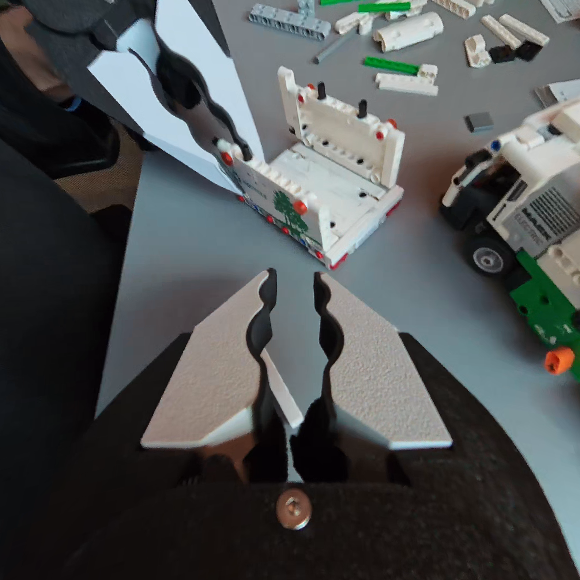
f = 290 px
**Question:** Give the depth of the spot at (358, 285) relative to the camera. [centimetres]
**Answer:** Roughly 19.5 centimetres.

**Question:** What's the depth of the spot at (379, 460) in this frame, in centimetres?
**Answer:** Roughly 5.8 centimetres.

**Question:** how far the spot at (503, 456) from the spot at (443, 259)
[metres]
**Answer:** Roughly 0.160 metres.

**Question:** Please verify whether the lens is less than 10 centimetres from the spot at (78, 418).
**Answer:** No.

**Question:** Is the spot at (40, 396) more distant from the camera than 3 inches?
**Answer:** Yes.

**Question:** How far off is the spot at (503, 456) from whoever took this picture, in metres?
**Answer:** Roughly 0.058 metres.

